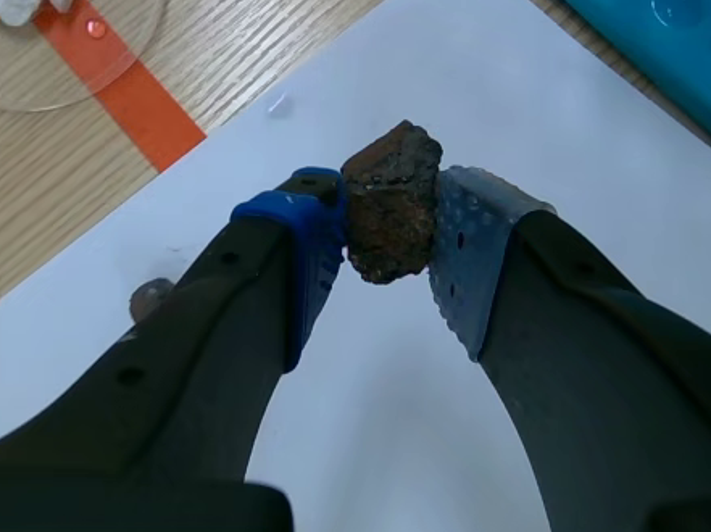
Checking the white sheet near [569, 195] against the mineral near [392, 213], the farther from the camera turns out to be the white sheet.
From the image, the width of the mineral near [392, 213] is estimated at 2 centimetres.
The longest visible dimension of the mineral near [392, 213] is 4 centimetres.
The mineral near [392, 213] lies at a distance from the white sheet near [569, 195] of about 10 centimetres.
